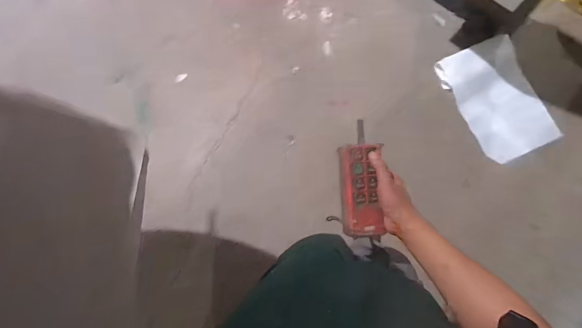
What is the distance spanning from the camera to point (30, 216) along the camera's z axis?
1.756 ft

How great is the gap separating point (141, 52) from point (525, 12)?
1.90 meters

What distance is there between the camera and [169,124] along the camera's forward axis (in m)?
1.77

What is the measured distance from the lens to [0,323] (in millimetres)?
511

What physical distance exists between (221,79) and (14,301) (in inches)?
54.22

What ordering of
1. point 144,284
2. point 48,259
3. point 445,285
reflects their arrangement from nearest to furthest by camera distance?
point 445,285 < point 48,259 < point 144,284

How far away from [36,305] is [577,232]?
1.98 m

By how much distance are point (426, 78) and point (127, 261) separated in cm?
158.2

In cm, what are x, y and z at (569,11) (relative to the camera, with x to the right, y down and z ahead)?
(137.2, -74.7, 162.2)

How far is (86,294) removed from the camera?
2.208 feet

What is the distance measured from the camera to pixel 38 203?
54.6 cm

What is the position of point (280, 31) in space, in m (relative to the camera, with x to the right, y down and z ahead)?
(-0.057, -0.682, 1.703)

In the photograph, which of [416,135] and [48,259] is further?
[416,135]

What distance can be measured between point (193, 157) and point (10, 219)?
4.306 feet

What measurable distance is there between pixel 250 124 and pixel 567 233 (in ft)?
5.20

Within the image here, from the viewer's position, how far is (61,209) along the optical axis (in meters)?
0.59

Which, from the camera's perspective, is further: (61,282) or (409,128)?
(409,128)

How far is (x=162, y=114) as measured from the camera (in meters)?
1.74

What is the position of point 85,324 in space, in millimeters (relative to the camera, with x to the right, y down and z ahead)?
(-422, 330, 677)

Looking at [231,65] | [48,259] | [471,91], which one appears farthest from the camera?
[231,65]

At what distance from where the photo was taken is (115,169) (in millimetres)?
718

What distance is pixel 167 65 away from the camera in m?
1.72

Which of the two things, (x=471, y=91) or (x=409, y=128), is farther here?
(x=409, y=128)
